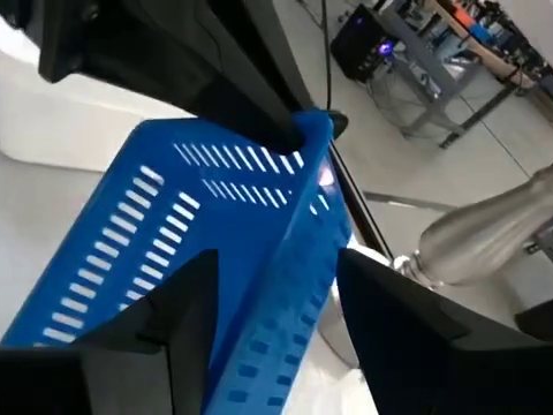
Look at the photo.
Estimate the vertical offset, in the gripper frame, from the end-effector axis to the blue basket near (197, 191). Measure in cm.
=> 0.1 cm up
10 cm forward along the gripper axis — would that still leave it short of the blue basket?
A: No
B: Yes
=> A: No
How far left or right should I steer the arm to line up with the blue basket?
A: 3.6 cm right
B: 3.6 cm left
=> B: 3.6 cm left
